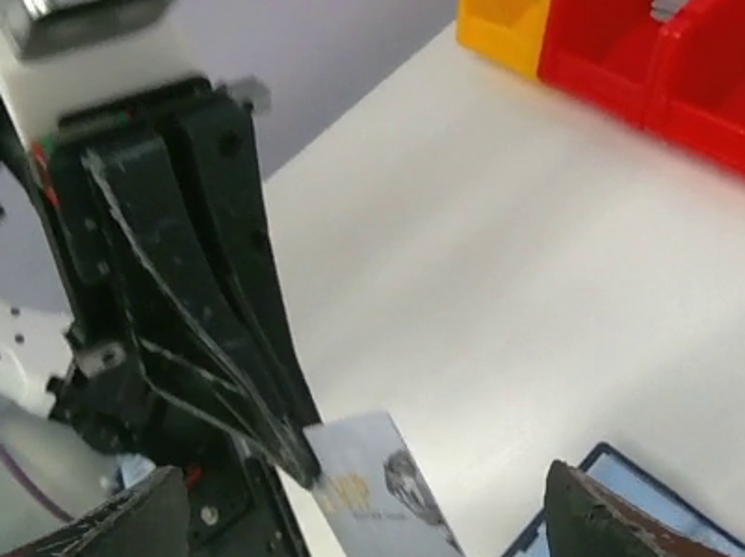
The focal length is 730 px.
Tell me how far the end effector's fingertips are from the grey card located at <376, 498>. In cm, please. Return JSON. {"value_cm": 6.8}
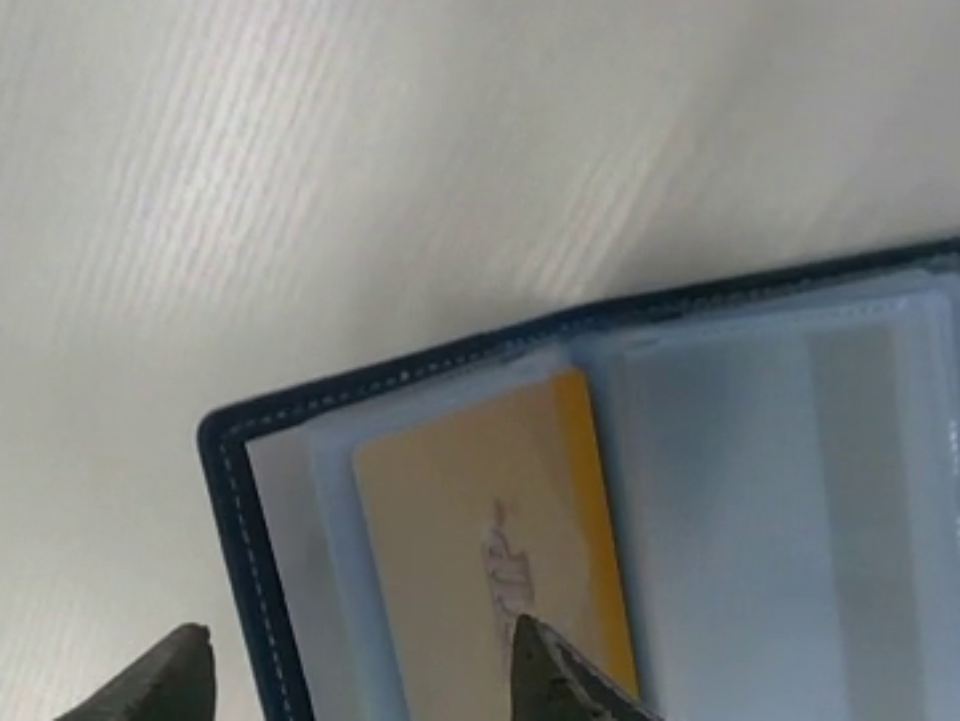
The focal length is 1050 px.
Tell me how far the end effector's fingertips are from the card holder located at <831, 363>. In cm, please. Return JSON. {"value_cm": 9.6}
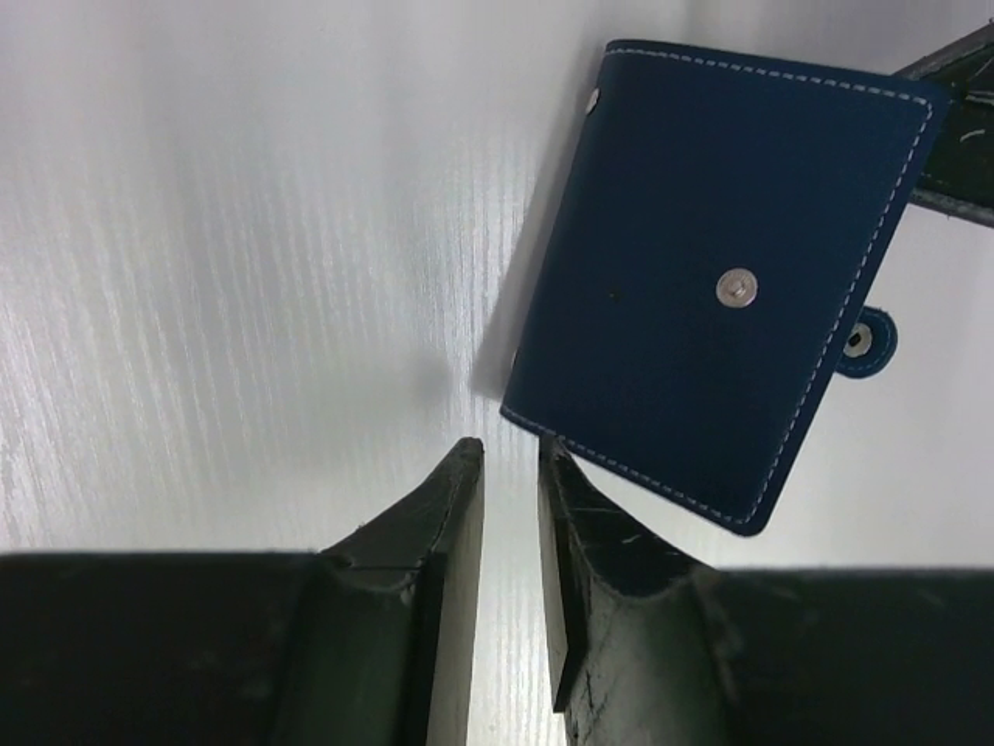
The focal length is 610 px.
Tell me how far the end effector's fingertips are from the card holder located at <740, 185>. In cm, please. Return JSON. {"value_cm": 8.4}
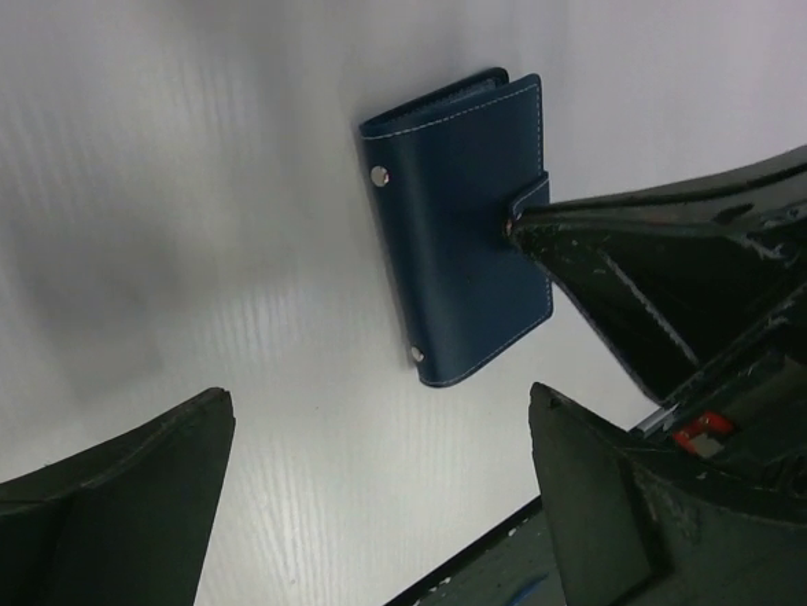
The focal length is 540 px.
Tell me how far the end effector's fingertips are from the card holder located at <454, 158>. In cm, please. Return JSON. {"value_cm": 8.8}
